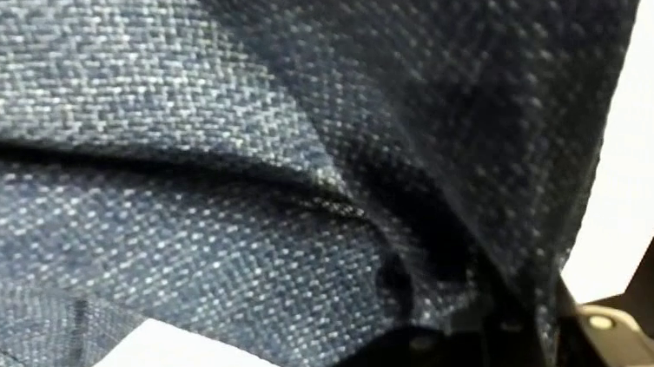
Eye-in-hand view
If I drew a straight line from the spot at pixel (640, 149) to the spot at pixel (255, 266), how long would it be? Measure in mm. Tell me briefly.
I get 251 mm.
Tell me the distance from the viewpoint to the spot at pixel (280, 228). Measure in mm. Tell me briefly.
195 mm, roughly.
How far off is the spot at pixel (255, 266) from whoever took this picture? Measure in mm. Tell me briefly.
It's 198 mm away.
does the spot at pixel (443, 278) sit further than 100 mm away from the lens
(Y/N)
Y
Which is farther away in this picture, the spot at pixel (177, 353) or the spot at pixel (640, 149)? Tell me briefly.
The spot at pixel (177, 353) sits farther back.
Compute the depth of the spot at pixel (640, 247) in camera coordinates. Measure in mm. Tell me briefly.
Its depth is about 441 mm.
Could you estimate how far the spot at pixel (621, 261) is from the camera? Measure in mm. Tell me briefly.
Around 453 mm.
